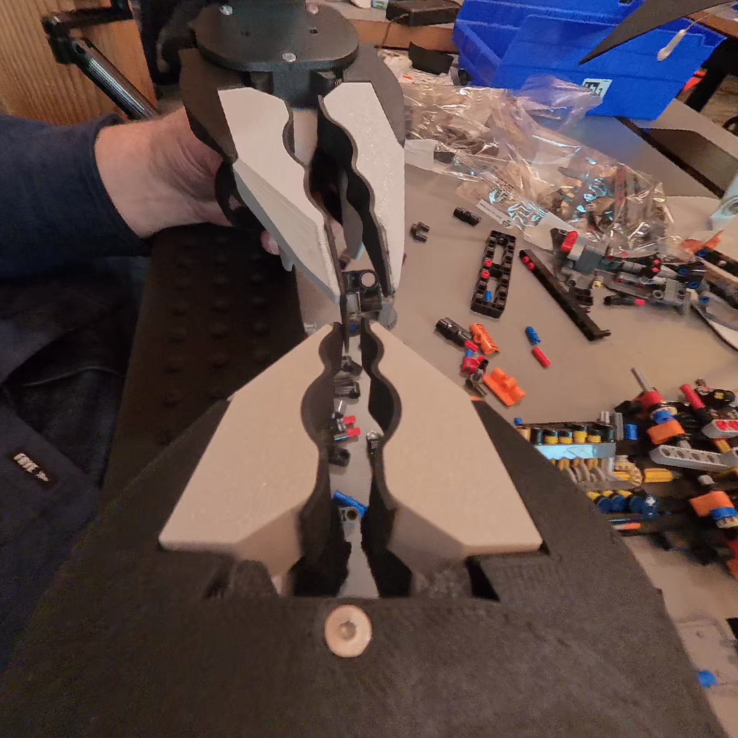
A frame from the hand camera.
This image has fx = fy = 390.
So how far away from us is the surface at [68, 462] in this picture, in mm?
Approximately 261 mm.
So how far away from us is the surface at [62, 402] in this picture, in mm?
Approximately 282 mm.
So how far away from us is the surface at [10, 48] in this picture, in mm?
Approximately 487 mm.
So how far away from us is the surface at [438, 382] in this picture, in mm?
Approximately 101 mm.
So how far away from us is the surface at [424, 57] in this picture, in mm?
Approximately 581 mm.
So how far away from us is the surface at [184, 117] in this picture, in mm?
Approximately 220 mm.
